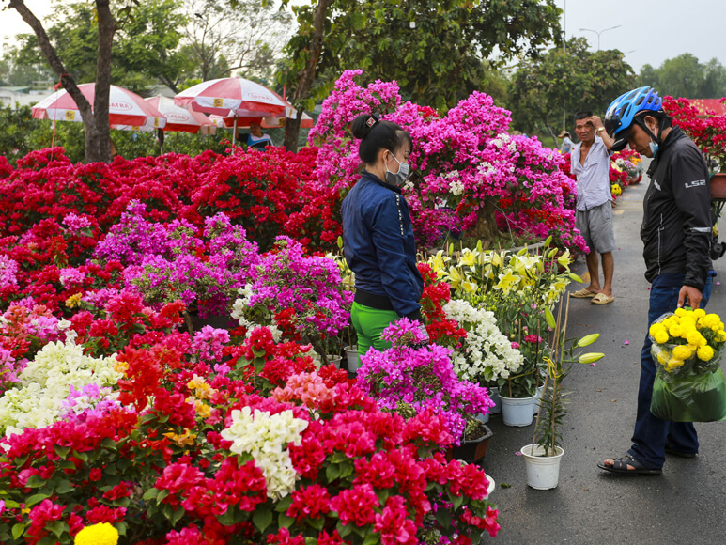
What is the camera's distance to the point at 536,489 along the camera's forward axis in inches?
159

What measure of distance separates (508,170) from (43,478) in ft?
19.1

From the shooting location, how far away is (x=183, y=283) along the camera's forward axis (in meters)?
5.04

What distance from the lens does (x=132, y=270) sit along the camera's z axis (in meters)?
5.13

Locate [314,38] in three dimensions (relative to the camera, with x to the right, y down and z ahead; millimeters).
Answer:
(-795, -3814, 10807)

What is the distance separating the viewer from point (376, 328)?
3672 millimetres

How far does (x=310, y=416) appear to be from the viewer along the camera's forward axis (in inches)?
90.3

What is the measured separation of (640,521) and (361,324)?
1859mm

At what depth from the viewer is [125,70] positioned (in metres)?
35.5

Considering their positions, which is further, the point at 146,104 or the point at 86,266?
the point at 146,104

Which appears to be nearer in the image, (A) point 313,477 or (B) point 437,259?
(A) point 313,477

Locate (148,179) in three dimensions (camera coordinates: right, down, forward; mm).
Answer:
(-2468, -1077, 7669)

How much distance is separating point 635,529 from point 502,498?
0.75 meters

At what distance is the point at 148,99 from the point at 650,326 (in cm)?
1653

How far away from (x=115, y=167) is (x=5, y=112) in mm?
12407

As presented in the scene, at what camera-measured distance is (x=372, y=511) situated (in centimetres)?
189

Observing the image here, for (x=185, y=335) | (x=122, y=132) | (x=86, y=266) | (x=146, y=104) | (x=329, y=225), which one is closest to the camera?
(x=185, y=335)

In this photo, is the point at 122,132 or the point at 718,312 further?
the point at 122,132

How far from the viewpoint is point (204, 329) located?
370 cm

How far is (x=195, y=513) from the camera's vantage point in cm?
210

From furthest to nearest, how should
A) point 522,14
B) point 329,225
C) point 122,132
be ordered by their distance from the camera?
point 122,132 → point 522,14 → point 329,225

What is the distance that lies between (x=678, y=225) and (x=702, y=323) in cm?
66

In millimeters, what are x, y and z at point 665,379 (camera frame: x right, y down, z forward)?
(1598, 563, 3501)
